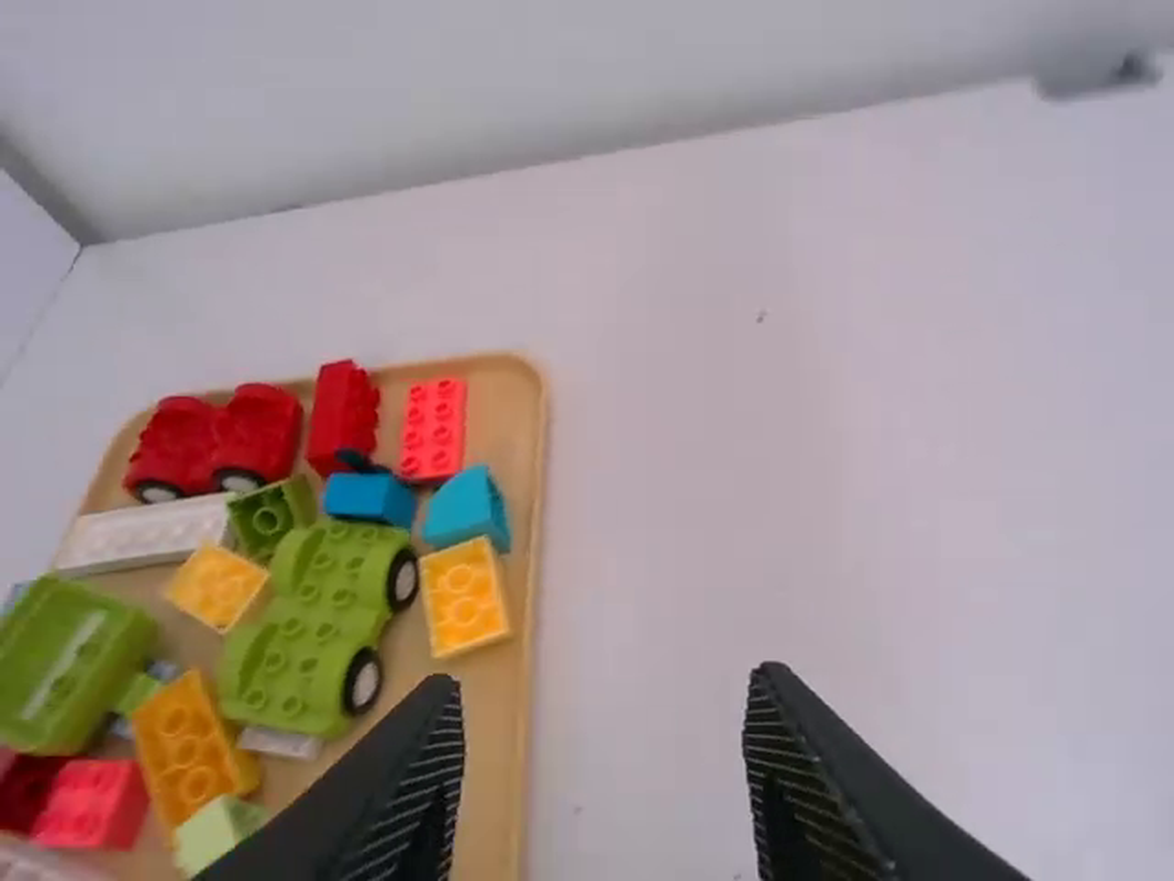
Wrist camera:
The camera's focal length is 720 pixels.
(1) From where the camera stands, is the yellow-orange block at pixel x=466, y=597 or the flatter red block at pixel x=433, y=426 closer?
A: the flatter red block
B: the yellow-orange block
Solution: B
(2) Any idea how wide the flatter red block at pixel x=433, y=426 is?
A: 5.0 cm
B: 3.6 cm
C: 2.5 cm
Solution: B
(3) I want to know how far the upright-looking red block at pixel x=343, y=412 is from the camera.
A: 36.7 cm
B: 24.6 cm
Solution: A
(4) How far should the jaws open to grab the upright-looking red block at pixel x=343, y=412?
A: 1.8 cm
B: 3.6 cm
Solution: B
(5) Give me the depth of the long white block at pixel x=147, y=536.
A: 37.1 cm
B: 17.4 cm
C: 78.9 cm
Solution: A
